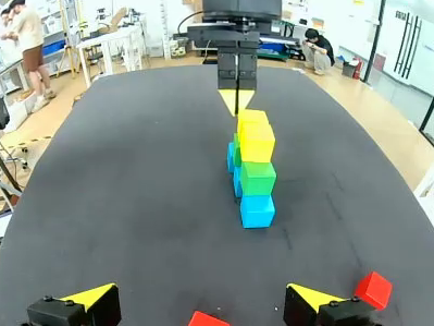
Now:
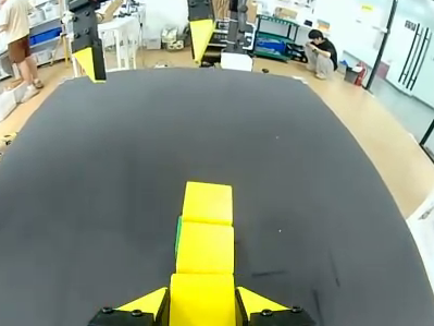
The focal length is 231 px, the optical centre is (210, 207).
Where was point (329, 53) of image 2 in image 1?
[325, 50]
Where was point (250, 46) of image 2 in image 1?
hidden
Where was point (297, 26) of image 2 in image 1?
[293, 26]
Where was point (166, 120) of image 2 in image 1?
[202, 99]
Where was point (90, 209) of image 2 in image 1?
[158, 151]
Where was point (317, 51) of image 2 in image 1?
[313, 48]
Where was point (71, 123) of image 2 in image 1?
[121, 104]
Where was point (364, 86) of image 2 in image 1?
[362, 79]
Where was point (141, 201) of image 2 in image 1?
[197, 144]
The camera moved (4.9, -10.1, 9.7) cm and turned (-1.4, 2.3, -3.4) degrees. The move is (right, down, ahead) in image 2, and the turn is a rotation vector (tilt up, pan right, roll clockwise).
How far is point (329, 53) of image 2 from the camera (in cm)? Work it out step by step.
Same point in image 1: (325, 50)
Lens distortion: too large to triangulate
Depth by eye ≈ 253.3 cm
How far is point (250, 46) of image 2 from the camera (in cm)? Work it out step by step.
Same point in image 1: hidden, so can't triangulate
Depth by eye ≈ 286.0 cm
